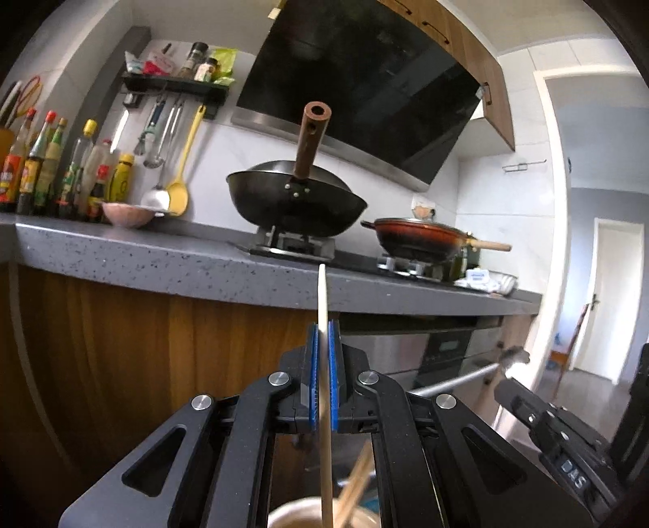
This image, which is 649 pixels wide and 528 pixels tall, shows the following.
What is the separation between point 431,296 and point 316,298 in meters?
0.203

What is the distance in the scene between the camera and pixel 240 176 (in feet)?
1.581

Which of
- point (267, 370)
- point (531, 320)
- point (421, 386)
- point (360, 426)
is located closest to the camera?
point (360, 426)

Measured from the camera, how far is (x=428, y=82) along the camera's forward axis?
70.7 centimetres

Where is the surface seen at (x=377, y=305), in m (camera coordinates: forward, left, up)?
(0.323, -0.070, -0.049)

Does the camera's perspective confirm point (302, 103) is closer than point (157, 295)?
No

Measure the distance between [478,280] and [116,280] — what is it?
3.164 ft

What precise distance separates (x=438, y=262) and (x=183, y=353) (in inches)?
29.60

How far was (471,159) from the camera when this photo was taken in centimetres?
118.7

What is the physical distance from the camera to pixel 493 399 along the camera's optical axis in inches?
28.28

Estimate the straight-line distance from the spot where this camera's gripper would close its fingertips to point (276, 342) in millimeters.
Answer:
186

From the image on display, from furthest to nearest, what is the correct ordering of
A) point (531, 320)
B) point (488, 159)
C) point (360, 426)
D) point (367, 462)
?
point (488, 159) > point (531, 320) > point (367, 462) > point (360, 426)

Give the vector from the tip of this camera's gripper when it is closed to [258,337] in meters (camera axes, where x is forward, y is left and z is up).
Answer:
(0.155, 0.080, -0.048)

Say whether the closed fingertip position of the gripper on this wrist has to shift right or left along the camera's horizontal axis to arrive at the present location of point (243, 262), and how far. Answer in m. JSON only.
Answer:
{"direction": "left", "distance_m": 0.081}

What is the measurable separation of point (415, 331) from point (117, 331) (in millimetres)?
460

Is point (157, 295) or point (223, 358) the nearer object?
point (157, 295)

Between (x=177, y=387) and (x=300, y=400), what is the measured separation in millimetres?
264

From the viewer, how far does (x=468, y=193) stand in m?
1.209

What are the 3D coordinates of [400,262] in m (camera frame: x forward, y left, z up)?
(0.792, -0.247, 0.020)

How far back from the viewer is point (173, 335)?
0.238 metres

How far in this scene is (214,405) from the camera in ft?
0.220

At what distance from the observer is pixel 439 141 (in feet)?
2.963

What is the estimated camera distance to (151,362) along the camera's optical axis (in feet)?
0.745

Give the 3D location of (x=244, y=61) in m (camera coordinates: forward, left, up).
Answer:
(0.666, 0.303, 0.778)

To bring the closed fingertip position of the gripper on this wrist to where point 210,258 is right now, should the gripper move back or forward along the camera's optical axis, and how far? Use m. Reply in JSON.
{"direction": "forward", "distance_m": 0.094}

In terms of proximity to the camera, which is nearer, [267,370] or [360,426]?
[360,426]

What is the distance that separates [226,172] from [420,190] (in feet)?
2.763
